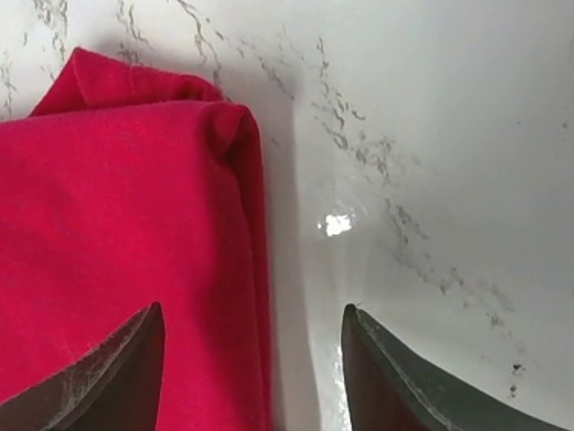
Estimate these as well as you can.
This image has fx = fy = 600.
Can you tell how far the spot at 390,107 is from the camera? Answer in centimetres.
14.8 centimetres

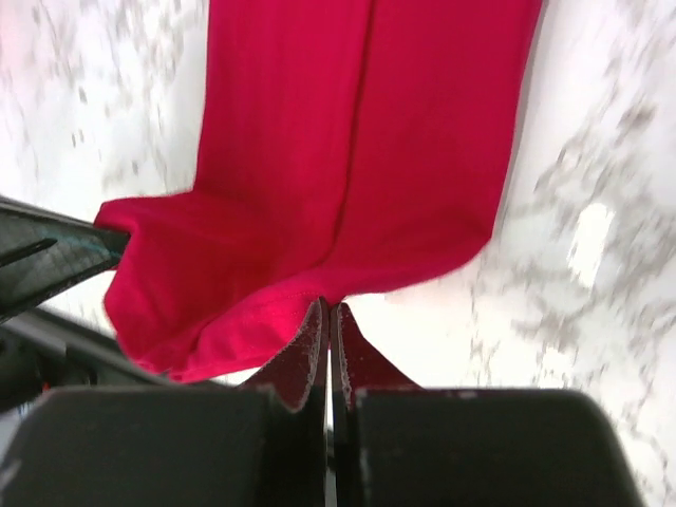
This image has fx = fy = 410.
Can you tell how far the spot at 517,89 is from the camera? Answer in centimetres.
20.4 centimetres

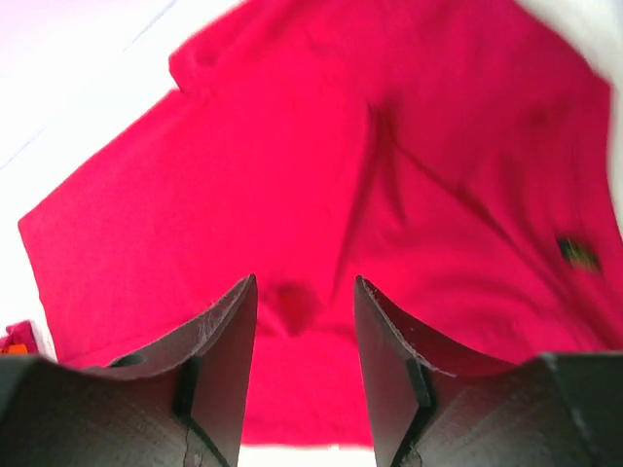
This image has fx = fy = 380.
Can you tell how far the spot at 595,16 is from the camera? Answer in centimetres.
17.5 centimetres

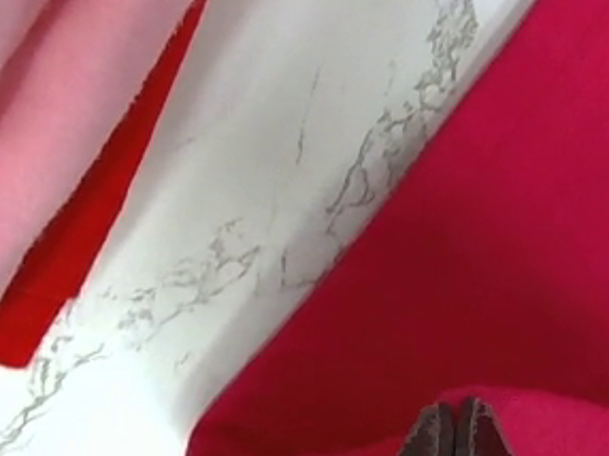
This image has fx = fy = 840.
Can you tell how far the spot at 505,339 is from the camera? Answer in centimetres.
22.2 centimetres

